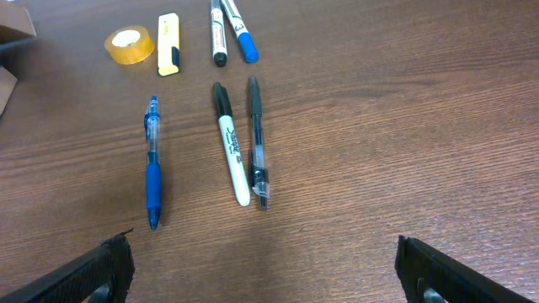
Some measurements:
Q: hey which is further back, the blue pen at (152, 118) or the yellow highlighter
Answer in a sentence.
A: For the blue pen at (152, 118) versus the yellow highlighter, the deeper object is the yellow highlighter.
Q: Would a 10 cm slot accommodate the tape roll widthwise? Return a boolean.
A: true
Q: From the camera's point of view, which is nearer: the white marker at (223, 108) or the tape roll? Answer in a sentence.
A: Of the white marker at (223, 108) and the tape roll, the shallower in depth is the white marker.
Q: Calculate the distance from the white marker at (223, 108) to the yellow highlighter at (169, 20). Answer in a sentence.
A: The 3D distance between the white marker at (223, 108) and the yellow highlighter at (169, 20) comes to 18 cm.
